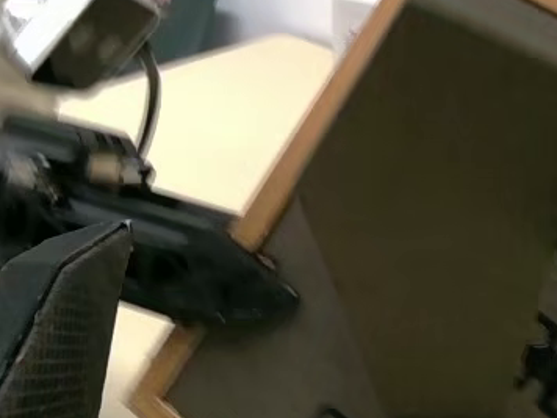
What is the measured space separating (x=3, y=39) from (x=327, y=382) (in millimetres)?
132

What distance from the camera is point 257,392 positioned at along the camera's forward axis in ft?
0.566

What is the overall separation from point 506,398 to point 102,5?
144mm

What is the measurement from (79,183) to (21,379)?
0.423 ft

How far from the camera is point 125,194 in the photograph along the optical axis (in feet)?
0.636

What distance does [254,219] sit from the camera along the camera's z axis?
0.542 ft

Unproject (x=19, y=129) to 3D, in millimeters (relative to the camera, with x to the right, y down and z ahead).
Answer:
(-78, -24, 185)

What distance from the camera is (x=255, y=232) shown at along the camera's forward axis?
0.166 meters

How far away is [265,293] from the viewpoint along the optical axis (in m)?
0.164

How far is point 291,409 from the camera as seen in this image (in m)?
0.169

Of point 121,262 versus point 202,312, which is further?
point 202,312

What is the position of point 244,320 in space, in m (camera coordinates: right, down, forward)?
(-0.009, 0.030, 0.168)

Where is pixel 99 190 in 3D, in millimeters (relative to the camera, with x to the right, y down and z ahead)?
(-54, -6, 188)

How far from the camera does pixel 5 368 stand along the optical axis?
6.2cm

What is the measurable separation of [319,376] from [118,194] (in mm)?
82

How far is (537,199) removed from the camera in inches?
4.58

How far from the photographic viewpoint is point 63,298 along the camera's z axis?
0.075 metres

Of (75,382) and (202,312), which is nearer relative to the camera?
(75,382)

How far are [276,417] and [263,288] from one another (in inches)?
1.44

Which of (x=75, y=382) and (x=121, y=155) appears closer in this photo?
(x=75, y=382)
